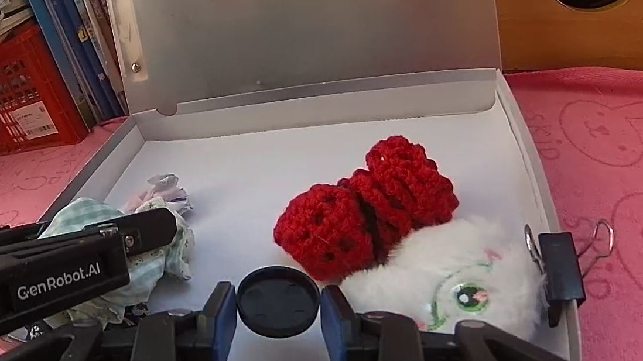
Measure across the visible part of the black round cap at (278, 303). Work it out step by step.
Actual span ~ 2.5 cm
Edges: (278, 266), (278, 338)
Apparent span = 338 - 266 = 72 px
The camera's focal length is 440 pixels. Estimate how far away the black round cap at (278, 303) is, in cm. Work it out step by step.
Depth = focal length * actual span / apparent span = 440 * 2.5 / 72 = 15.3 cm
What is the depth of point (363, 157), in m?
0.27
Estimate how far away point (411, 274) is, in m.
0.15
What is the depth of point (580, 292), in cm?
12.6
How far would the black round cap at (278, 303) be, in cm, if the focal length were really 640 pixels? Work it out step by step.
Depth = focal length * actual span / apparent span = 640 * 2.5 / 72 = 22.2 cm
